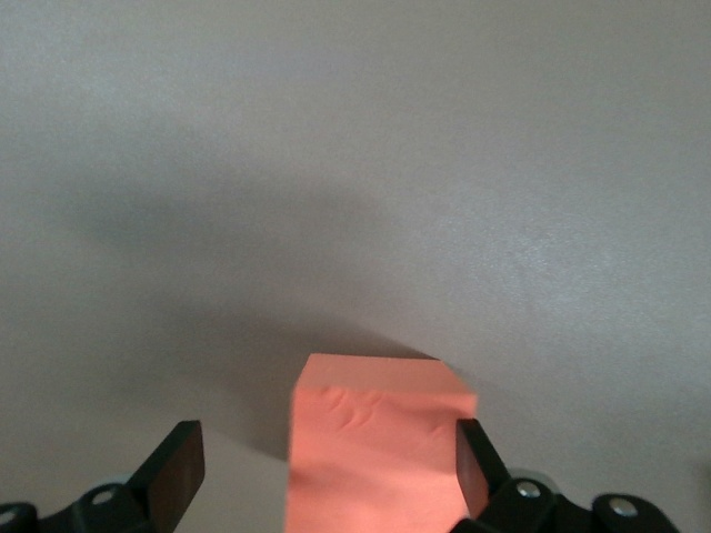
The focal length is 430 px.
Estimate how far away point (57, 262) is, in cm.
20.2
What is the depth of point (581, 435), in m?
0.202
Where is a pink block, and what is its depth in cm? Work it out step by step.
Position in the image: (371, 450)
Endpoints: (290, 442), (454, 450)
Apparent size = sqrt((454 - 290)^2 + (450 - 442)^2) = 164 px
Physical size ≈ 5.6 cm
Depth = focal length * physical size / apparent size = 430 * 5.6 / 164 = 14.7 cm
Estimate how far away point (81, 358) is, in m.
0.206
